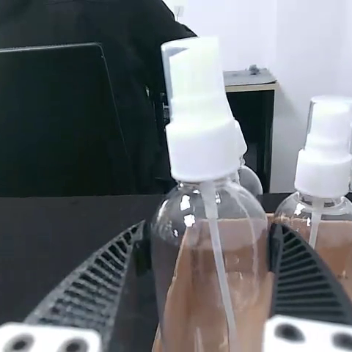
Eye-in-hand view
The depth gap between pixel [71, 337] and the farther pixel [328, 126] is 65 millimetres.
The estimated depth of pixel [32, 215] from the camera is 340 millimetres.
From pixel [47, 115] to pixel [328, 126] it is 523 millimetres.
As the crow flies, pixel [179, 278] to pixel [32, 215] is 260 millimetres.
